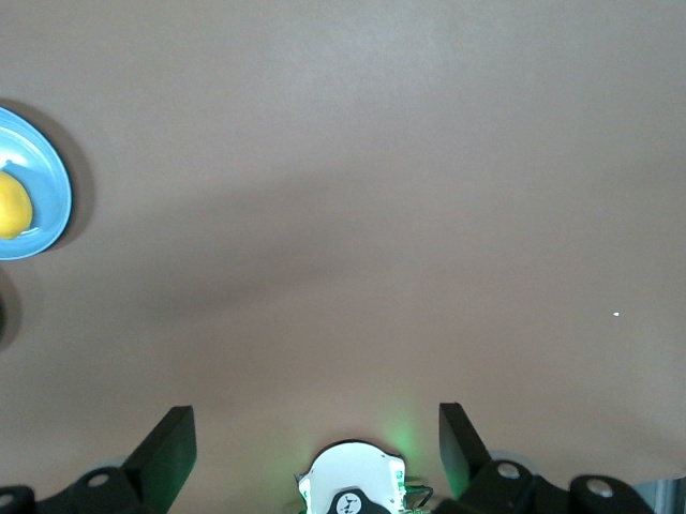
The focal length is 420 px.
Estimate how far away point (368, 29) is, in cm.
49.6
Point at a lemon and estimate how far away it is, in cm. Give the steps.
Location: (10, 206)
Opposite edges: (16, 180), (16, 236)
Apparent size = 236 - 180 = 56 px
True size ≈ 6.9 cm
Distance = focal length × true size / apparent size = 420 × 6.9 / 56 = 51.8 cm
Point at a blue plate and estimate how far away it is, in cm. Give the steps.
Location: (45, 177)
Opposite edges: (35, 130), (35, 253)
Apparent size = 253 - 130 = 123 px
True size ≈ 15.8 cm
Distance = focal length × true size / apparent size = 420 × 15.8 / 123 = 54.0 cm
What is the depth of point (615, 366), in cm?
68.7
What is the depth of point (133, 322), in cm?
60.8
